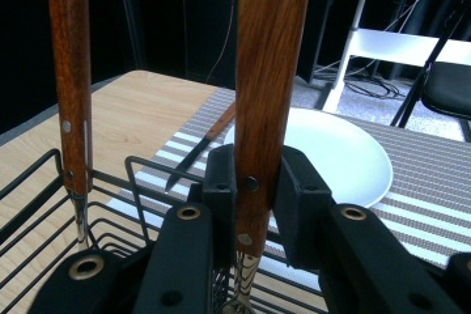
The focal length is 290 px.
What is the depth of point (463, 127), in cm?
149.6
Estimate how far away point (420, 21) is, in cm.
164.1
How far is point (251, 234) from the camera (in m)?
0.090
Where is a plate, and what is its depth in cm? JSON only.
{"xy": [347, 155], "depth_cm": 37.0}
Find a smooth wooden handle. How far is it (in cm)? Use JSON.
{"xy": [63, 18], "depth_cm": 11.5}
